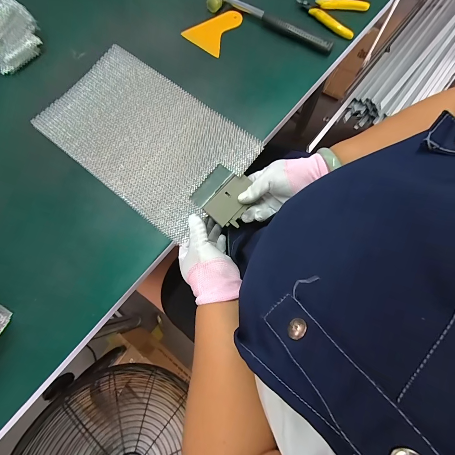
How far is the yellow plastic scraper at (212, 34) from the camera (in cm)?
45.7
